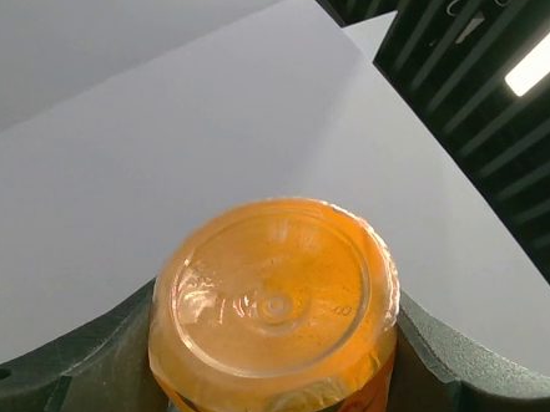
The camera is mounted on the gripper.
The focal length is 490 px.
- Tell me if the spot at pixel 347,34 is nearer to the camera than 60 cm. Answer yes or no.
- No
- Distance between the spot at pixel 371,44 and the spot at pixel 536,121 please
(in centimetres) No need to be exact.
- About 98 cm
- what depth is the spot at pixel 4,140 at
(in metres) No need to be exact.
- About 0.83 m
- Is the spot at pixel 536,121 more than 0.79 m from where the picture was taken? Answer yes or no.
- Yes
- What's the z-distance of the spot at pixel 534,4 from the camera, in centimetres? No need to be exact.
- About 151 cm
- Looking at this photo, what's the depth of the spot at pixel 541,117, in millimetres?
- About 1675 mm
